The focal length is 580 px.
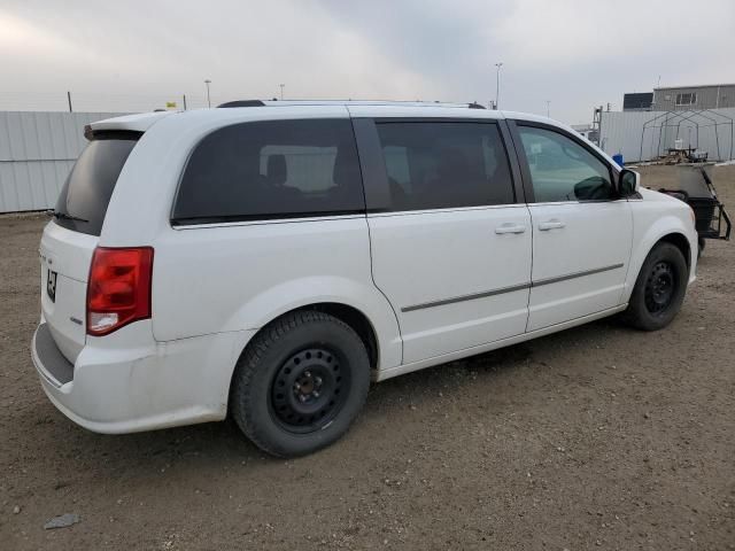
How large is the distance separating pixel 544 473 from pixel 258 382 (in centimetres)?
150

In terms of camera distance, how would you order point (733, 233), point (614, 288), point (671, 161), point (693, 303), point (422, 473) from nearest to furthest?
1. point (422, 473)
2. point (614, 288)
3. point (693, 303)
4. point (733, 233)
5. point (671, 161)

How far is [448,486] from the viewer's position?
285cm

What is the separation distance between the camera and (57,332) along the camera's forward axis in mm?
2877

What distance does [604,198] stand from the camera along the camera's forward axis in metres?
4.28

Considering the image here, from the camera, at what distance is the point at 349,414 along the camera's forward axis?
3219 millimetres

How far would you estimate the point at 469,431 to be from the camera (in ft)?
11.0

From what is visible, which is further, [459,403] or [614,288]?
[614,288]

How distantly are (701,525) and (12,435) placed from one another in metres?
3.62

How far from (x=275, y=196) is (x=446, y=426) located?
1671 millimetres

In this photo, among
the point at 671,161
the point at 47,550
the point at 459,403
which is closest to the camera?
the point at 47,550

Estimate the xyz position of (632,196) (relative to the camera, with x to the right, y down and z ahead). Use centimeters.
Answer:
(203, -60, 445)

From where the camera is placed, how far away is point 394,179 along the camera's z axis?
3.24m

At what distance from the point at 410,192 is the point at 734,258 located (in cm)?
614

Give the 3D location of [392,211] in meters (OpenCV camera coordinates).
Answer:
(0.14, -0.35, 3.19)

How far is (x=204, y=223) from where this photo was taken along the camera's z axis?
104 inches

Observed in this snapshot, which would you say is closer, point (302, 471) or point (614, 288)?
point (302, 471)

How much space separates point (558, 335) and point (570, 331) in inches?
6.8

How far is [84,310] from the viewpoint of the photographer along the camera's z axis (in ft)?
8.40

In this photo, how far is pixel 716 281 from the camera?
20.9ft

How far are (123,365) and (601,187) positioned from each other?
3.45 m

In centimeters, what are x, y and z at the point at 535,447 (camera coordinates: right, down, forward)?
(92, 94, 317)

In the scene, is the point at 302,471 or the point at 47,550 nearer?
the point at 47,550
